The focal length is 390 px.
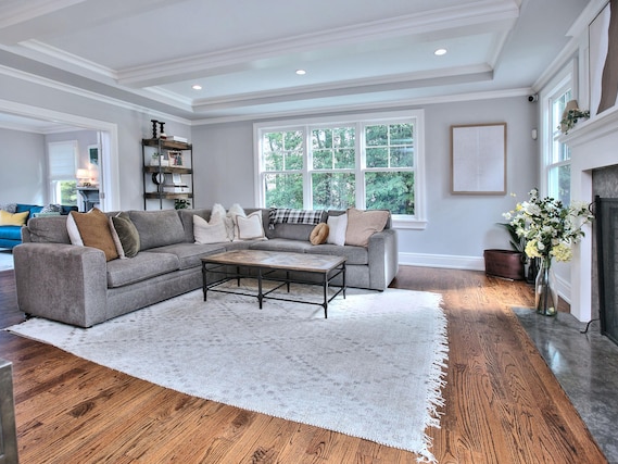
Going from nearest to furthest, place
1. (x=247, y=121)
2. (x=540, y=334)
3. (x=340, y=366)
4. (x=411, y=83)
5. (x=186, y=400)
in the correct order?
(x=186, y=400)
(x=340, y=366)
(x=540, y=334)
(x=411, y=83)
(x=247, y=121)

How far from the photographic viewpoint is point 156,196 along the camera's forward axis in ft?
19.4

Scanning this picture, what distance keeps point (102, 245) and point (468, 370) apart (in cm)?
304

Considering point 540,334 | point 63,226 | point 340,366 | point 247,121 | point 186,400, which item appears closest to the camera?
point 186,400

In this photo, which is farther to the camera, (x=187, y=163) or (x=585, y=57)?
(x=187, y=163)

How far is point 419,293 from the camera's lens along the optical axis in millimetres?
4006

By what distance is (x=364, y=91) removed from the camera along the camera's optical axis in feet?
16.6

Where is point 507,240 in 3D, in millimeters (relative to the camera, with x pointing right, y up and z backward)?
(2631, -115, -5246)

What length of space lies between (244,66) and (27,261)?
2.72 meters

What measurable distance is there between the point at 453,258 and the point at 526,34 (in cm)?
300

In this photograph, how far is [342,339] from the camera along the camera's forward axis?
274cm

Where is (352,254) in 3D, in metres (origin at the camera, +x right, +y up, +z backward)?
(0.46, -0.24, -4.14)

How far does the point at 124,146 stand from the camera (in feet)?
18.0

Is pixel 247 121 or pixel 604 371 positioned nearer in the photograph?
pixel 604 371

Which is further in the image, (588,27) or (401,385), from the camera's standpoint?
(588,27)

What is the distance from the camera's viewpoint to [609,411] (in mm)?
1834

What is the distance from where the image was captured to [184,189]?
21.4ft

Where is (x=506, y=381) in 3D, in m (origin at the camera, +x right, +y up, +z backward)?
(1.08, -0.82, -2.16)

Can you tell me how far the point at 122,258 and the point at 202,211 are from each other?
67.3 inches

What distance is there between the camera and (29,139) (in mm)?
8576

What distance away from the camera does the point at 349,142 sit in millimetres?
5936

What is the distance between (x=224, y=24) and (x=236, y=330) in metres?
2.59

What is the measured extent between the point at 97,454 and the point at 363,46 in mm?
3534
